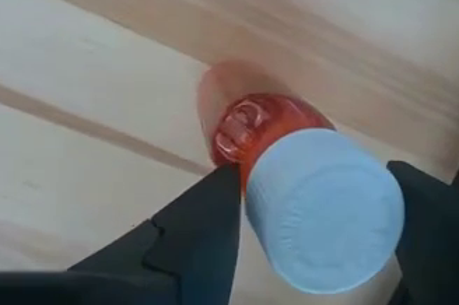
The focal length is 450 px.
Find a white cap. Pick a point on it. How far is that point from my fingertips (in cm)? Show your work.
Where the fingertips would meet: pixel (314, 178), depth: about 10.9 cm
White cap: pixel (297, 175), depth: about 8.6 cm
Ahead = object depth - fingertip depth = 8.6 - 10.9 = -2.3 cm
Right of the fingertips: about -0.5 cm
Down from the fingertips: about -0.4 cm
Straight-line distance = sqrt(ahead^2 + right^2 + down^2) = sqrt((-2.3)^2 + (-0.5)^2 + (-0.4)^2) = 2.4 cm
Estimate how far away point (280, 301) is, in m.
0.218
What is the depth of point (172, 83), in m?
0.181
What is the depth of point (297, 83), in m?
0.193
